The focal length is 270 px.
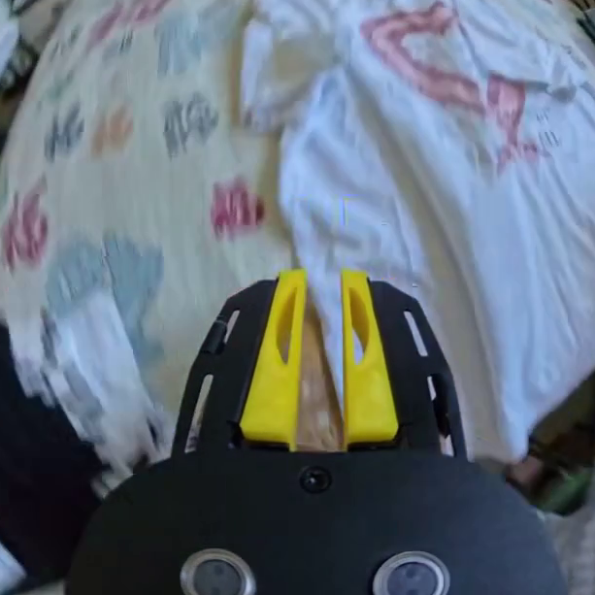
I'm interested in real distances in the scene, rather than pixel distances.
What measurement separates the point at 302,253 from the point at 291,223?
28 mm

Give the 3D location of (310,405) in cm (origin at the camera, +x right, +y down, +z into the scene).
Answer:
(0.9, 8.8, 21.4)

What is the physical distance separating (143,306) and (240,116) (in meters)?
0.204

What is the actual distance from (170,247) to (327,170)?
0.158m

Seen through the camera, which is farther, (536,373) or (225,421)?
(536,373)

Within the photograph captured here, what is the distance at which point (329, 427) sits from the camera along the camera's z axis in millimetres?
212

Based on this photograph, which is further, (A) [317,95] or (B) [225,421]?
(A) [317,95]

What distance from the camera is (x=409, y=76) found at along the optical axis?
0.726ft

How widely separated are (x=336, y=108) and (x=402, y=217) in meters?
0.130

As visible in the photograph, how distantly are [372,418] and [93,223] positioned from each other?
0.314 m

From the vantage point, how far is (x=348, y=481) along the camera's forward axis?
49 millimetres

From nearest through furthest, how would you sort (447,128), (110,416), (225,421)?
(225,421) → (110,416) → (447,128)

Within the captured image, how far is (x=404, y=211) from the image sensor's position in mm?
218

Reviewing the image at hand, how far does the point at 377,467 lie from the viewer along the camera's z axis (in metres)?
0.051

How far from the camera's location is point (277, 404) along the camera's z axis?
0.232ft

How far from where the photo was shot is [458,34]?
0.218 meters

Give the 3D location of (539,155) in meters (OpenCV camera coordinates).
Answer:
(0.279, -0.157, 0.206)

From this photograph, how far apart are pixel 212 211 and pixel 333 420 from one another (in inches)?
8.10

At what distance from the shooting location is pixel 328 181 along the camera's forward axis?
0.729 ft

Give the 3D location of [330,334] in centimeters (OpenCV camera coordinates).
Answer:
(2.6, 3.0, 21.6)

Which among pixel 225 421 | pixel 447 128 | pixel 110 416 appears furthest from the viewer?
pixel 447 128

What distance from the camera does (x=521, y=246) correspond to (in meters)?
0.207
